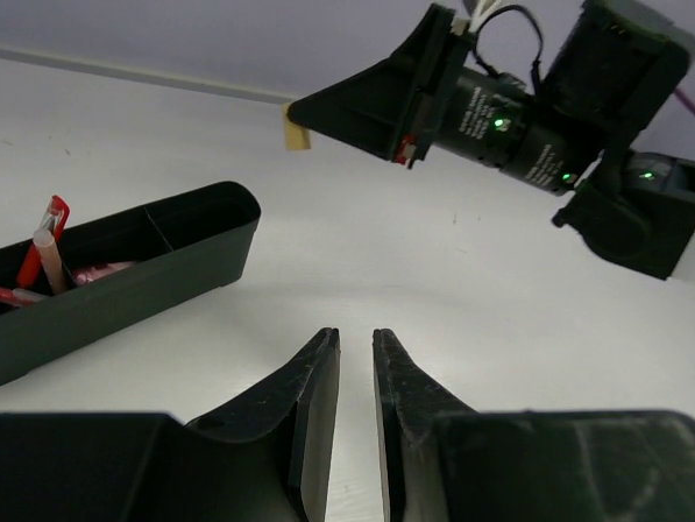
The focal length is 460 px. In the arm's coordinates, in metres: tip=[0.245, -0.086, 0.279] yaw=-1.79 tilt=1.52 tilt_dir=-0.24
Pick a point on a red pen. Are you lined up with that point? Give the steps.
Red pen: pixel (57, 214)
Going straight down, the gripper lands at: (252, 498)
Gap right in the image ≈ -0.168 m
Gap up in the image ≈ 0.145 m
Image right, in the arm's axes = (cos(yaw), sin(yaw)) = (cos(-1.79), sin(-1.79)) = (-0.217, -0.976)
Image up, in the arm's axes = (-sin(yaw), cos(yaw)) = (0.976, -0.217)
Move = gap right × image right + gap up × image up = -0.168 × (-0.217, -0.976) + 0.145 × (0.976, -0.217) = (0.178, 0.133) m
Goal = tip + move = (0.245, -0.086) + (0.178, 0.133) = (0.423, 0.047) m
Distance to move = √(0.178² + 0.133²) = 0.222 m
Lined up (within 0.02 m)? 0.222 ≥ 0.02, so no
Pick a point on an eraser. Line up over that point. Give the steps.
Eraser: pixel (297, 134)
Going straight down, the gripper lands at: (252, 498)
Gap right in the image ≈ -0.022 m, after correcting for the viewing angle (in raw pixels, the point is right of the landing spot)
Gap up in the image ≈ 0.204 m
Image right, in the arm's axes = (cos(yaw), sin(yaw)) = (cos(-1.79), sin(-1.79)) = (-0.217, -0.976)
Image up, in the arm's axes = (-sin(yaw), cos(yaw)) = (0.976, -0.217)
Move = gap right × image right + gap up × image up = -0.022 × (-0.217, -0.976) + 0.204 × (0.976, -0.217) = (0.204, -0.023) m
Goal = tip + move = (0.245, -0.086) + (0.204, -0.023) = (0.449, -0.109) m
Distance to move = √(0.204² + (-0.023)²) = 0.205 m
Lined up before the move (within 0.02 m)? 0.205 ≥ 0.02, so no
